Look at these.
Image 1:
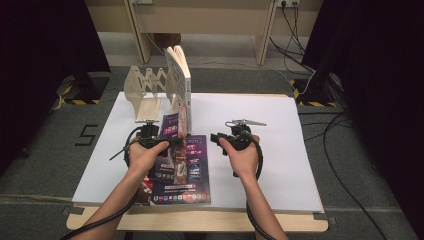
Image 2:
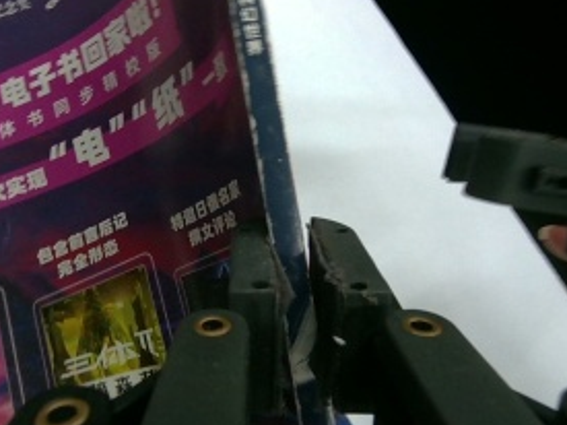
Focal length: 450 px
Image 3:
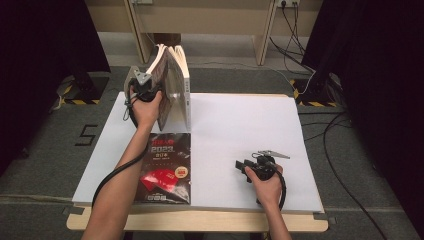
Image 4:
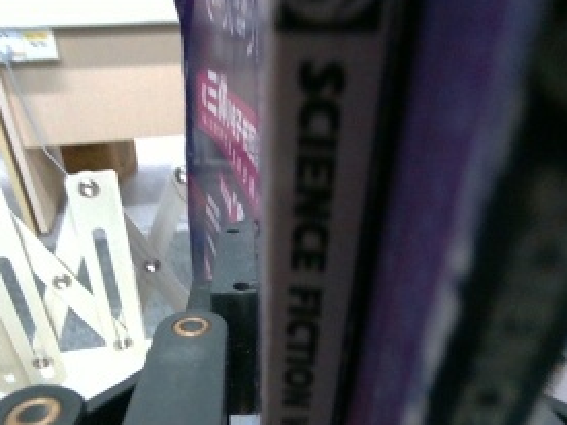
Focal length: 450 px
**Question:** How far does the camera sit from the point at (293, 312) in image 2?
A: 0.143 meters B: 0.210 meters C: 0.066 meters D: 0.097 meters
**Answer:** D: 0.097 meters

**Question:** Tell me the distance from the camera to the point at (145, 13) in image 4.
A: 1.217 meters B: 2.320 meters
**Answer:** A: 1.217 meters

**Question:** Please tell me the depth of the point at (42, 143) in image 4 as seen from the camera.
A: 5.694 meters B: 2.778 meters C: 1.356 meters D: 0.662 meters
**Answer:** C: 1.356 meters

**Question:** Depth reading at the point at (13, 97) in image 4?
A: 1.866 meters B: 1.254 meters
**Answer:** B: 1.254 meters

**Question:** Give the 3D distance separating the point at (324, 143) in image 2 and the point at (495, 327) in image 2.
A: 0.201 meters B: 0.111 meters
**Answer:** A: 0.201 meters

